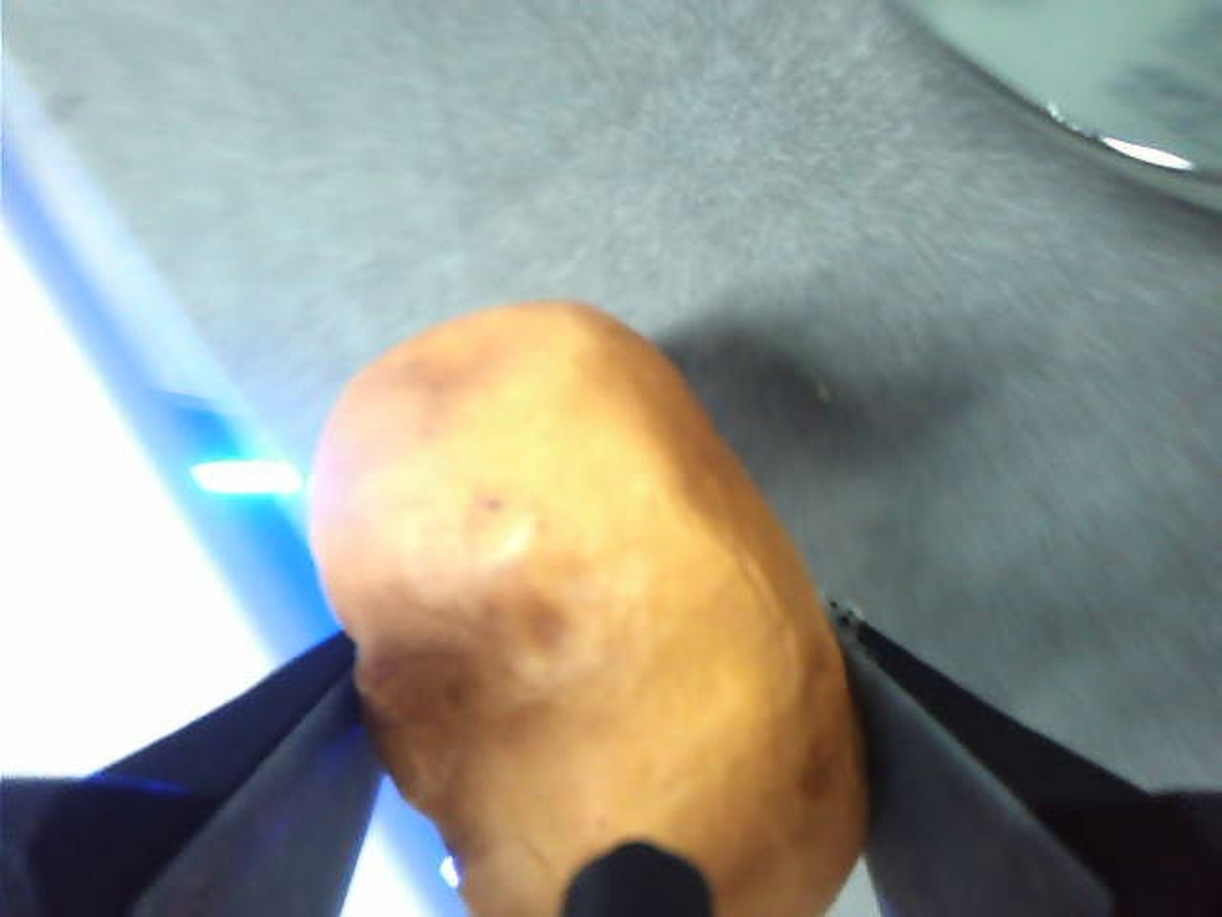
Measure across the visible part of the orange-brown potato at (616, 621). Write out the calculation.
True span: about 5.3 cm
Edge pixels: (365, 701), (802, 563)
Span in pixels = sqrt((802 - 365)^2 + (701 - 563)^2) = 458 px
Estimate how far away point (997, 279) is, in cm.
16.1
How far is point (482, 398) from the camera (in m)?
0.09
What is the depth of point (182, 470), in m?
0.19
